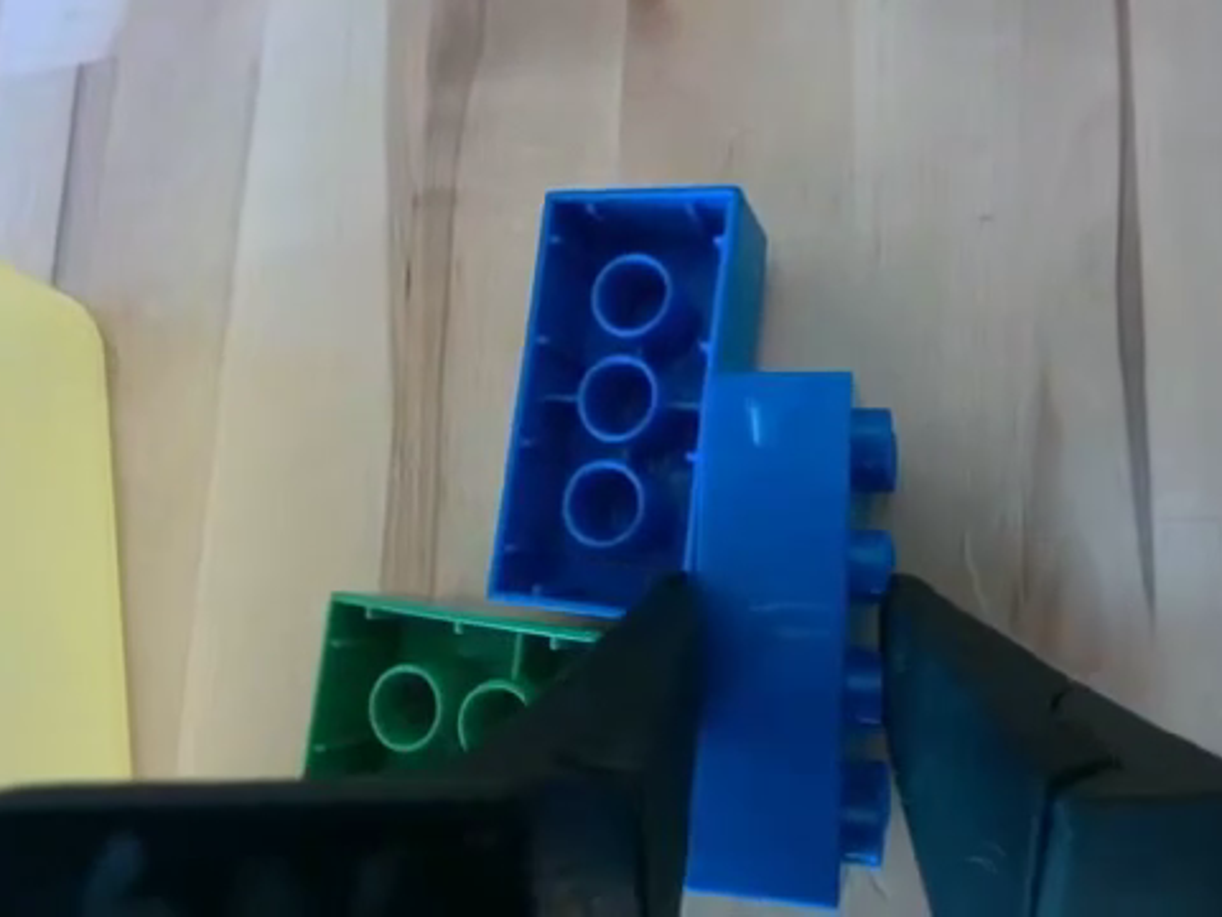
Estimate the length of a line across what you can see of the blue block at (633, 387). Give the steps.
Physical span ≈ 6.2 cm
Endpoints: (600, 614), (663, 188)
Span in pixels = √((663 − 600)² + (614 − 188)²) = 431 px
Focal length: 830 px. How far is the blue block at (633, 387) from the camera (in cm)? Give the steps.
Distance = focal length × physical span / span in pixels = 830 × 6.2 / 431 = 11.9 cm
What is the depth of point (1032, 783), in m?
0.061
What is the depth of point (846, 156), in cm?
13.9
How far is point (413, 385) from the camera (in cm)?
15.7
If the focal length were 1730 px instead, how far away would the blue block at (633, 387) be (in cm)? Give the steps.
Distance = focal length × physical span / span in pixels = 1730 × 6.2 / 431 = 24.9 cm
